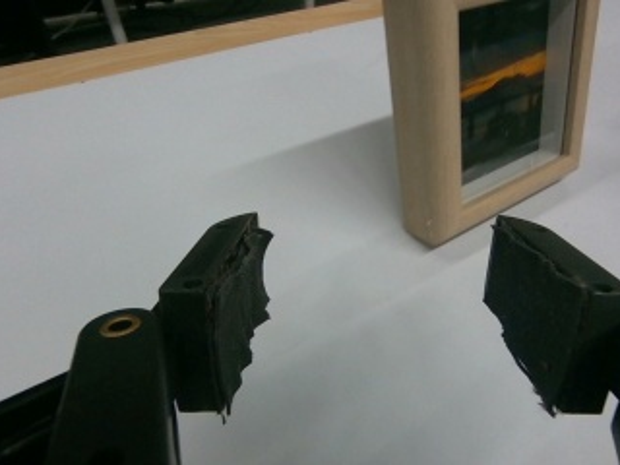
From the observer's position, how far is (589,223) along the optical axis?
0.766 feet

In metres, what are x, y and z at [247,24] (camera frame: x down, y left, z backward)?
(-0.223, 0.067, -0.454)

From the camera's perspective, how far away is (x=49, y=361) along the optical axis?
0.18 m

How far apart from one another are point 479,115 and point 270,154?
13.0cm

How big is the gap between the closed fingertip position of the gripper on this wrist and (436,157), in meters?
0.10

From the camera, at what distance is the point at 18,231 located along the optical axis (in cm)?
22.9

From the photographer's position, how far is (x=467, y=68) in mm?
192

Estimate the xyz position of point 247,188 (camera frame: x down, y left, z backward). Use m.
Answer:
(-0.026, 0.037, -0.252)

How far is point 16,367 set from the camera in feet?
0.59

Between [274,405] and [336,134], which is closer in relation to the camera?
[274,405]

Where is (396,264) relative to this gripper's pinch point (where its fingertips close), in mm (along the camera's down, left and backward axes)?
(9, -27, -101)

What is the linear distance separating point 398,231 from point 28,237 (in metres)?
0.20

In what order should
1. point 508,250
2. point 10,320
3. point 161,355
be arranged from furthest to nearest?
point 10,320
point 508,250
point 161,355

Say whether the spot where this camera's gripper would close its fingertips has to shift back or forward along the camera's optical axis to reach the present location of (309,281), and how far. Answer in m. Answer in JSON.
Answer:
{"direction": "forward", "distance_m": 0.094}

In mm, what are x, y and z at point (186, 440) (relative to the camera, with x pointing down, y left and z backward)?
(78, 46, -159)

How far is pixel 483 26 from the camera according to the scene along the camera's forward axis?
18.7 cm

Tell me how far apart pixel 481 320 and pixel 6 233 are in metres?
0.24

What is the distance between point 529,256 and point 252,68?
314mm

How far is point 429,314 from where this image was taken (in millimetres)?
194

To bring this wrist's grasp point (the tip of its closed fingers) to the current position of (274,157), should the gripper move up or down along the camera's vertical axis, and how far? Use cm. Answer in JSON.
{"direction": "up", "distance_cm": 5.5}

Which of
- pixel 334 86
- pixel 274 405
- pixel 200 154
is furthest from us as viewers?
pixel 334 86

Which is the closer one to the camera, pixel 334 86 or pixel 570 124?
pixel 570 124

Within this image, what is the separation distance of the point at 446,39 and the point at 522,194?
0.11 meters

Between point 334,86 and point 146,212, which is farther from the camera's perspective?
point 334,86

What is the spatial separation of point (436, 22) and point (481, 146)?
0.239ft

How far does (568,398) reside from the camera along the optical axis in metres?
0.07

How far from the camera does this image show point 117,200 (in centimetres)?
24.5
